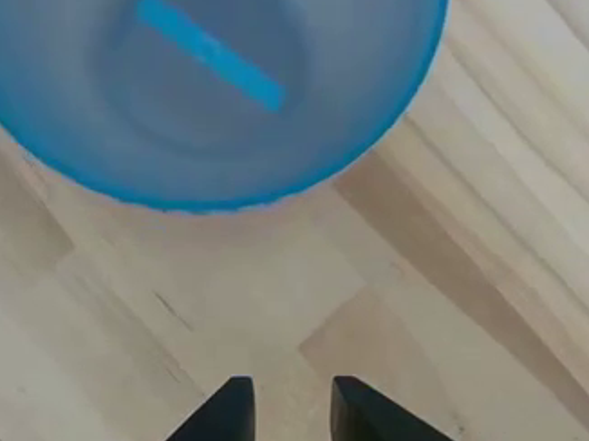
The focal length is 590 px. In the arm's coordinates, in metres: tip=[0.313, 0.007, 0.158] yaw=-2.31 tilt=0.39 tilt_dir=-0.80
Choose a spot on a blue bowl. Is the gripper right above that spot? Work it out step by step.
Blue bowl: pixel (197, 78)
Spot straight below the gripper: (260, 350)
Gap right in the image ≈ -0.028 m
Gap up in the image ≈ 0.122 m
Image right, in the arm's axes = (cos(yaw), sin(yaw)) = (cos(-2.31), sin(-2.31)) = (-0.674, -0.739)
Image up, in the arm's axes = (-sin(yaw), cos(yaw)) = (0.739, -0.674)
Move = gap right × image right + gap up × image up = -0.028 × (-0.674, -0.739) + 0.122 × (0.739, -0.674) = (0.109, -0.062) m
New position = tip + move = (0.313, 0.007) + (0.109, -0.062) = (0.422, -0.055) m
Length of the move = √(0.109² + (-0.062)²) = 0.125 m
Lined up (within 0.02 m)? 0.125 ≥ 0.02, so no
